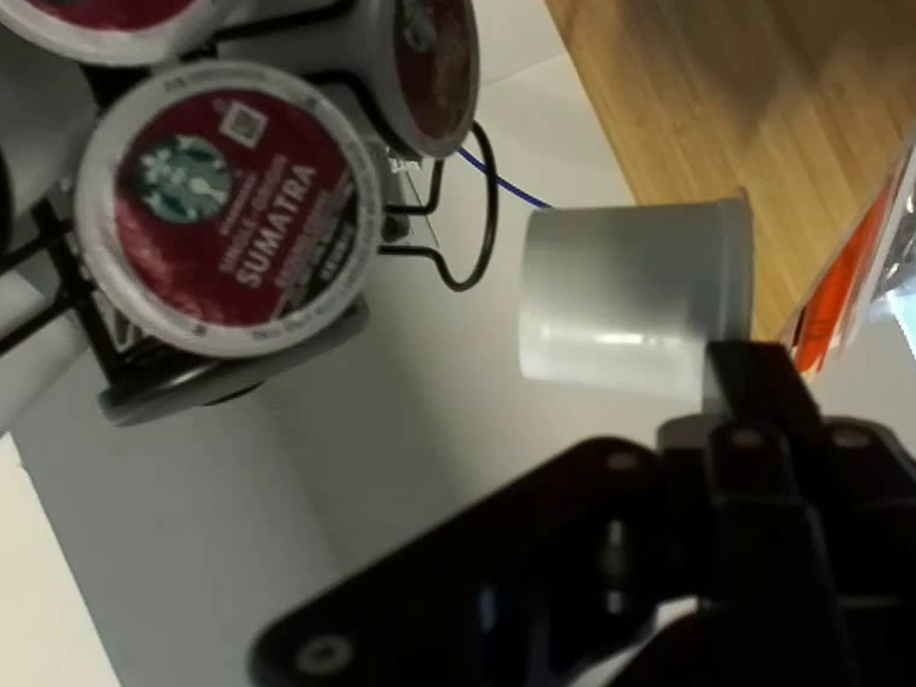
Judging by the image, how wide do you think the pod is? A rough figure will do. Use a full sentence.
A gripper closing on the pod needs an opening of about 5cm.
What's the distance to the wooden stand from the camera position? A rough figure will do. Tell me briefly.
The scene depth at the wooden stand is 29cm.
